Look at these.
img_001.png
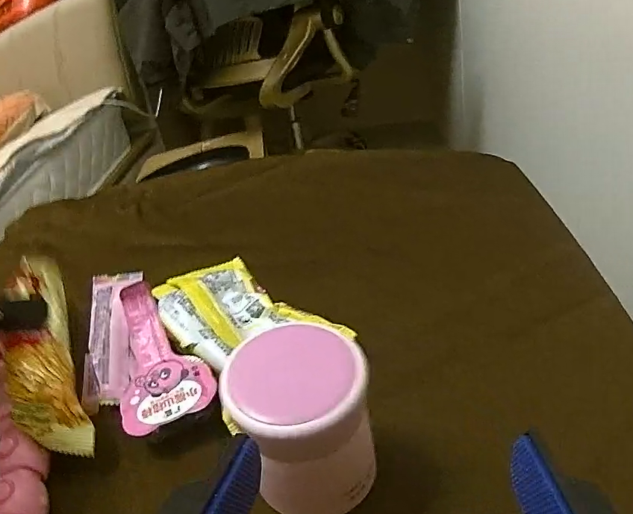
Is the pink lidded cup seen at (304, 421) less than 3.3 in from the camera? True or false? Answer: False.
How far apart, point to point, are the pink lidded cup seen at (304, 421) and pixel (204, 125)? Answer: 63.4 in.
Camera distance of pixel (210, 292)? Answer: 10.2 in.
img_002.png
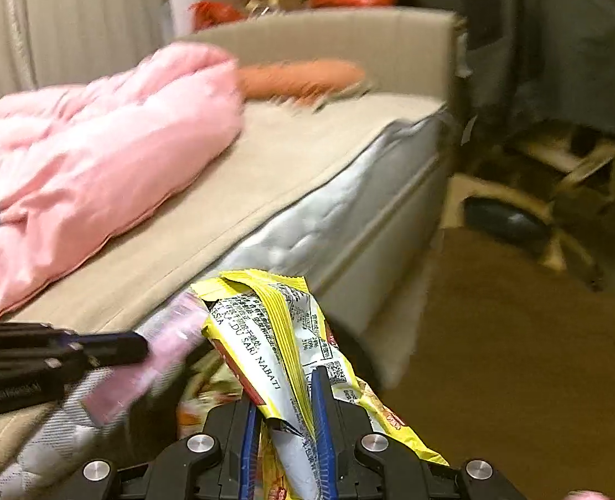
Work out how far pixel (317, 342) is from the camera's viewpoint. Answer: 4.6 in.
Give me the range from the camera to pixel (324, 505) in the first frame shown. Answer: 6.1 in.
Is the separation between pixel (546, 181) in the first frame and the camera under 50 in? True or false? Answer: True.
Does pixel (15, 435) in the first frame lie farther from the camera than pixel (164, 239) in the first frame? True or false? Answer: False.
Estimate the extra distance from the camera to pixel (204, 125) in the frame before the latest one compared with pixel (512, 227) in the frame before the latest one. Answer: 50.4 in.
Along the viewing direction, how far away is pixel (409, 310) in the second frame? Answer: 38.5 in.
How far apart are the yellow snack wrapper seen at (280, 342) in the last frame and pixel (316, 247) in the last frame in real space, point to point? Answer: 13.9 in.
